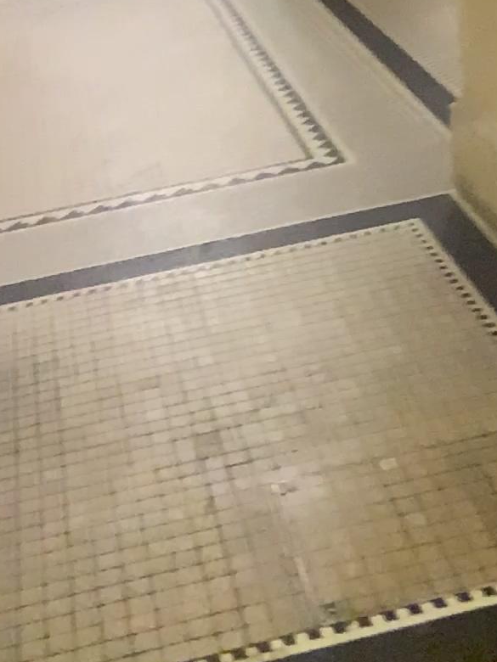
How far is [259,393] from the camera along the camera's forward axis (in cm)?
282

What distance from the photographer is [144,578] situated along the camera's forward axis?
2.34 meters

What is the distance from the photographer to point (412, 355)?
9.43 feet

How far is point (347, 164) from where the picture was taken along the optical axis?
12.7 feet

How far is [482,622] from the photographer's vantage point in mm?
2121

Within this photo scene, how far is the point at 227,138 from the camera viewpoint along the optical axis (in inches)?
165

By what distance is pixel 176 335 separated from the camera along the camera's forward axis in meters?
3.10

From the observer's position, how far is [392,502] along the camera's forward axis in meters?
2.43

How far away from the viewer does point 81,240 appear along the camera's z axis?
12.0ft
